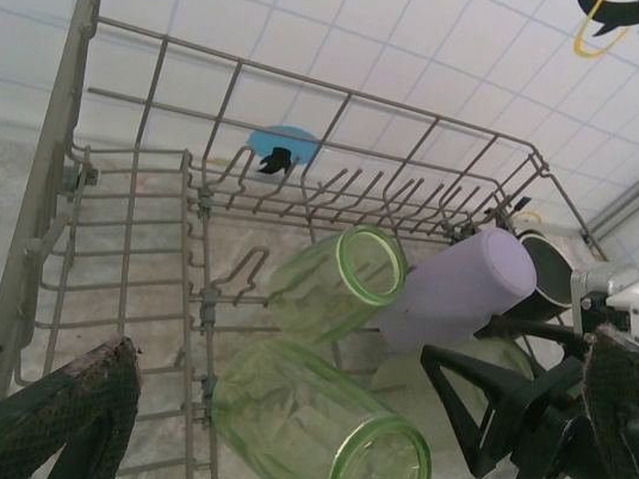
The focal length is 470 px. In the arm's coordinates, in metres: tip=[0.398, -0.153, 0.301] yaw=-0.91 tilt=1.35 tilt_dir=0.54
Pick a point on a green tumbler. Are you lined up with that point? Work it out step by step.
Green tumbler: at (328, 290)
Where the gripper would land if it went straight down: below the image
Offset right in the image ≈ 0.065 m
Offset up in the image ≈ 0.161 m
Image right, in the arm's axes = (cos(yaw), sin(yaw)) = (cos(-0.91), sin(-0.91)) = (0.614, -0.790)
Image up, in the arm's axes = (-sin(yaw), cos(yaw)) = (0.790, 0.614)
Move = offset right × image right + offset up × image up = 0.065 × (0.614, -0.790) + 0.161 × (0.790, 0.614) = (0.167, 0.048) m
New position = tip + move = (0.398, -0.153) + (0.167, 0.048) = (0.565, -0.105) m
Length of the move = √(0.167² + 0.048²) = 0.174 m
Lined up (within 0.02 m)? 0.174 ≥ 0.02, so no
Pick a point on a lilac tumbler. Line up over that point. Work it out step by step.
Lilac tumbler: at (471, 281)
Where the gripper would land if it went straight down: below the image
Offset right in the image ≈ 0.167 m
Offset up in the image ≈ 0.177 m
Image right, in the arm's axes = (cos(yaw), sin(yaw)) = (cos(-0.91), sin(-0.91)) = (0.614, -0.790)
Image up, in the arm's axes = (-sin(yaw), cos(yaw)) = (0.790, 0.614)
Move = offset right × image right + offset up × image up = 0.167 × (0.614, -0.790) + 0.177 × (0.790, 0.614) = (0.242, -0.023) m
New position = tip + move = (0.398, -0.153) + (0.242, -0.023) = (0.640, -0.176) m
Length of the move = √(0.242² + (-0.023)²) = 0.243 m
Lined up before moving (within 0.02 m)? 0.243 ≥ 0.02, so no
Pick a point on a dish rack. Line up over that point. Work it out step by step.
Dish rack: at (150, 242)
Where the gripper would land if it went straight down: below the image
Offset right in the image ≈ -0.067 m
Offset up in the image ≈ 0.242 m
Image right, in the arm's axes = (cos(yaw), sin(yaw)) = (cos(-0.91), sin(-0.91)) = (0.614, -0.790)
Image up, in the arm's axes = (-sin(yaw), cos(yaw)) = (0.790, 0.614)
Move = offset right × image right + offset up × image up = -0.067 × (0.614, -0.790) + 0.242 × (0.790, 0.614) = (0.150, 0.202) m
New position = tip + move = (0.398, -0.153) + (0.150, 0.202) = (0.548, 0.049) m
Length of the move = √(0.150² + 0.202²) = 0.252 m
Lined up before moving (within 0.02 m)? 0.252 ≥ 0.02, so no
